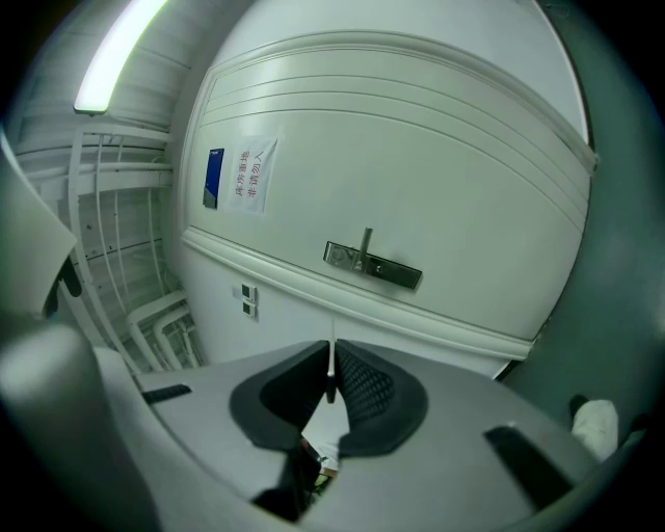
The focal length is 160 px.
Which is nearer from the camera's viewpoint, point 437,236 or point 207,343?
point 437,236

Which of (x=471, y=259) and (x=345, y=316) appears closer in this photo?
(x=471, y=259)

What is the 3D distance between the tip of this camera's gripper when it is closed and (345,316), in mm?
471

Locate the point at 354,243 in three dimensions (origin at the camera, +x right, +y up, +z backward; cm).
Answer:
(7.0, 5.8, -48.6)

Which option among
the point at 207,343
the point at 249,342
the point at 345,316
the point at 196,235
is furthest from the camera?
the point at 207,343

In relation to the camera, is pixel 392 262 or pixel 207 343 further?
pixel 207 343

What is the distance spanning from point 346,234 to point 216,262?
0.67 m

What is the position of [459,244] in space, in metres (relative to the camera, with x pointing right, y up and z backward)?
(0.385, 0.053, -0.396)

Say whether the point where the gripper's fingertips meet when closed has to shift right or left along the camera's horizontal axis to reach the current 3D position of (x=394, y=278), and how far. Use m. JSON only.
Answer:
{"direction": "right", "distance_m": 0.205}

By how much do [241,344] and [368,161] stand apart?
115.0 centimetres

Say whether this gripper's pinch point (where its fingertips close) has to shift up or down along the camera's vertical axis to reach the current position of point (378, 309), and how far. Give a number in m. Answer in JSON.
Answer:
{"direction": "down", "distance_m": 0.111}

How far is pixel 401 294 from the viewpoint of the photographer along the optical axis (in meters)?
0.49

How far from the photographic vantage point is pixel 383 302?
0.52 m

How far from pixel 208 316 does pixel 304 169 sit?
3.653 feet

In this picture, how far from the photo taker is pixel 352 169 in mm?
415

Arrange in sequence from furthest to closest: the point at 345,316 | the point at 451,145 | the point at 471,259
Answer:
the point at 345,316
the point at 471,259
the point at 451,145

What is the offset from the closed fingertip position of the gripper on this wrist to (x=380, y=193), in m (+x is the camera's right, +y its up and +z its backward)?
(0.146, 0.250, -0.312)

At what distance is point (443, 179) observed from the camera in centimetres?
35.5

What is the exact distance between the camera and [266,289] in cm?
63.4

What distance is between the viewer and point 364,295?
0.53 meters

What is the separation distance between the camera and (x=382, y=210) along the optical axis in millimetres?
432

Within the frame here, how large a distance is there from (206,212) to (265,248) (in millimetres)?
401

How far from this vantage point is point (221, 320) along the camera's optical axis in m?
0.84

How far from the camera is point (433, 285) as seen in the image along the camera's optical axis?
454mm

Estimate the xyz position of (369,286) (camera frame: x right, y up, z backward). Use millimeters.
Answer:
(125, -82, -518)

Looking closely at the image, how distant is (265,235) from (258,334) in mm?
547

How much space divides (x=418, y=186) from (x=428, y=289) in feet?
1.06
